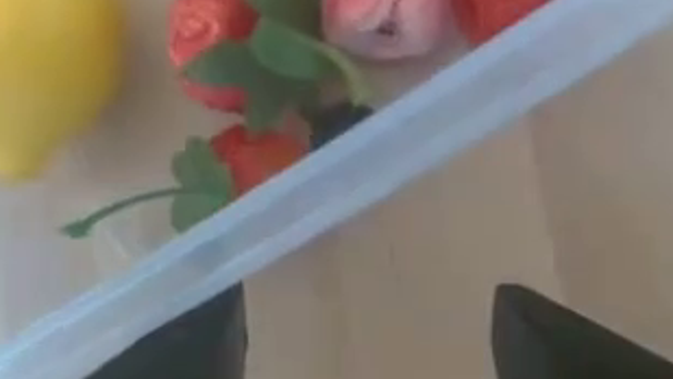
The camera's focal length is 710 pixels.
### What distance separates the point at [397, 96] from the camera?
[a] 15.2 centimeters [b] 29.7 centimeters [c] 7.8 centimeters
a

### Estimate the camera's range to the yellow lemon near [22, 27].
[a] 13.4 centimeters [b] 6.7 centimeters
a

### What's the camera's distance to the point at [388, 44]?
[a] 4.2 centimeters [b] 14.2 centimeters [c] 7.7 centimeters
b

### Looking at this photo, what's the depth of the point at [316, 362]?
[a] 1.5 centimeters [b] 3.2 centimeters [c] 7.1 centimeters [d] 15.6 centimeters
d

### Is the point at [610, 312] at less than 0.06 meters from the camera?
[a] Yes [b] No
b

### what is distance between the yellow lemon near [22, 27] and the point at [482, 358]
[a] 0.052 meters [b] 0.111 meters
b

